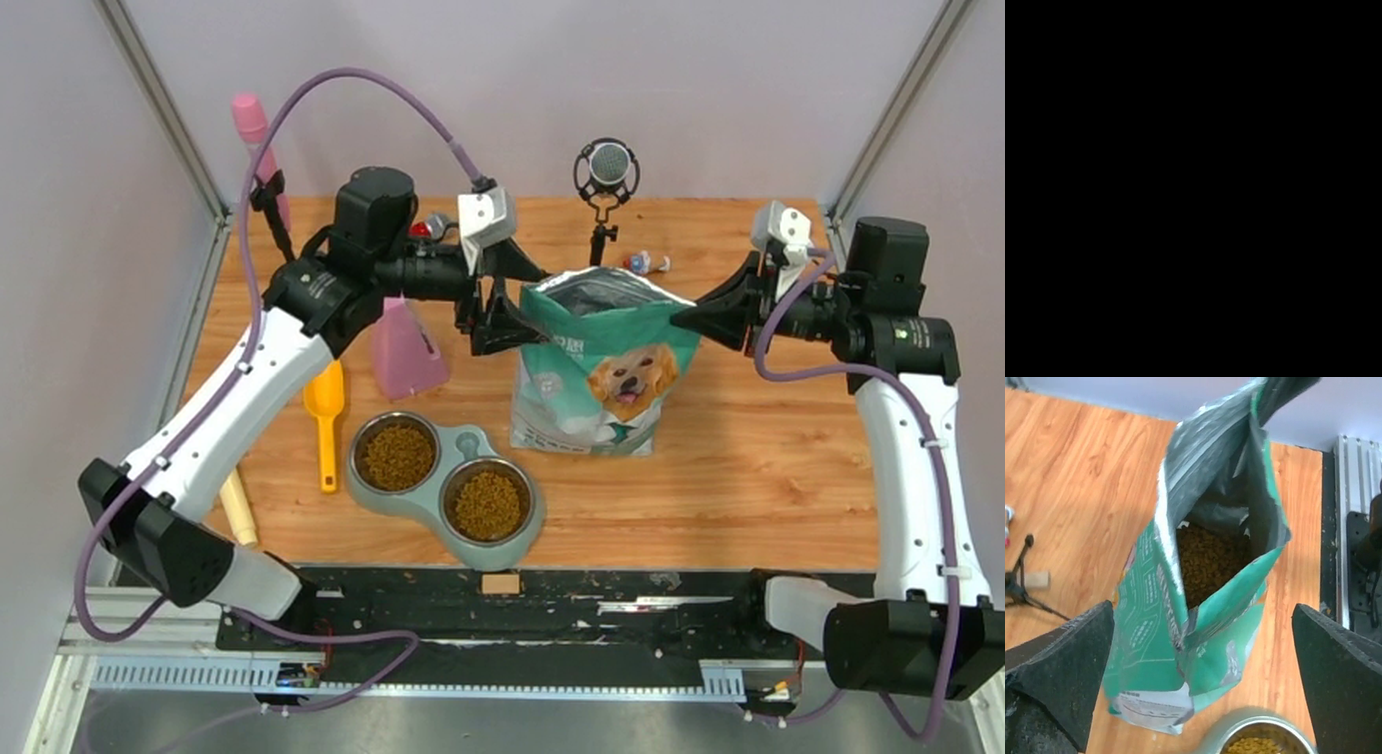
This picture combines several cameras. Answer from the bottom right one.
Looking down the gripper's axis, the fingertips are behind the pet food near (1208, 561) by 15 cm.
